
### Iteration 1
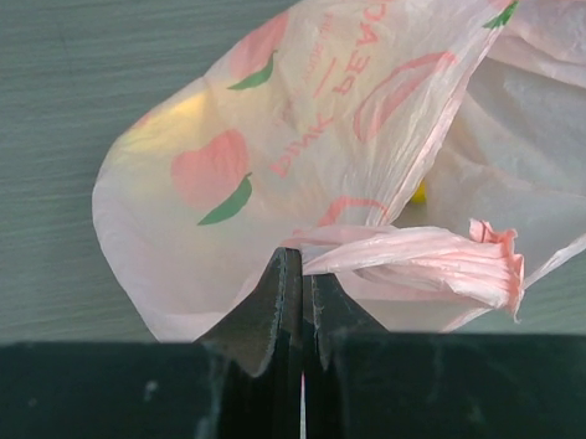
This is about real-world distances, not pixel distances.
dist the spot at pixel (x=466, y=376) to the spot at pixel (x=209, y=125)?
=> 37.4 cm.
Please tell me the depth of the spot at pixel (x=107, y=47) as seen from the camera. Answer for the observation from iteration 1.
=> 47.2 cm.
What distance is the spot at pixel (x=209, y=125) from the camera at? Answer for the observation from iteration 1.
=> 38.8 cm.

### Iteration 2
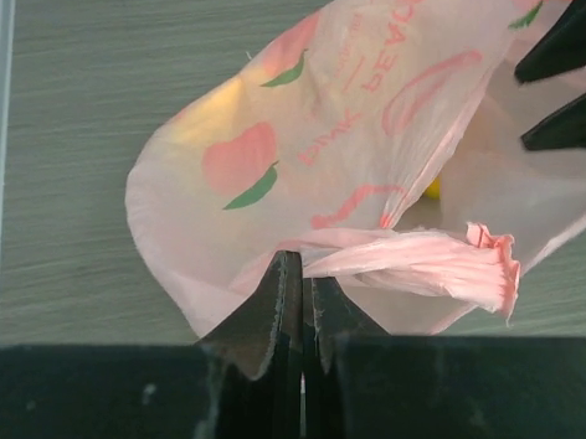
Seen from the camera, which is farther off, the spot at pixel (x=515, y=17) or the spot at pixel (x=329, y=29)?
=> The spot at pixel (x=329, y=29).
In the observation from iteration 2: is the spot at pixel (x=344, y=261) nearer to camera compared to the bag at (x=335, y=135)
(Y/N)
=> Y.
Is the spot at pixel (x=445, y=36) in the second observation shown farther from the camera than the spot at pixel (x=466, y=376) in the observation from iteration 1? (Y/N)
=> Y.
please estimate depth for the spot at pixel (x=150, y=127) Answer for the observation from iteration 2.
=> 47.8 cm.
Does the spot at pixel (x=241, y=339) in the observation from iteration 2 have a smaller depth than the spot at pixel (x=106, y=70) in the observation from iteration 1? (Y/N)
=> Y.
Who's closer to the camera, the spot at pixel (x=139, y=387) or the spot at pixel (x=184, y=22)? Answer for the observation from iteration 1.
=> The spot at pixel (x=139, y=387).
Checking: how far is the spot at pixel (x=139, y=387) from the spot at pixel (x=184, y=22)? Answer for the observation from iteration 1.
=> 50.8 cm.
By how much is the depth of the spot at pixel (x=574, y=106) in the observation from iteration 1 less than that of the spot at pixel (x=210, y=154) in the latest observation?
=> 8.0 cm.
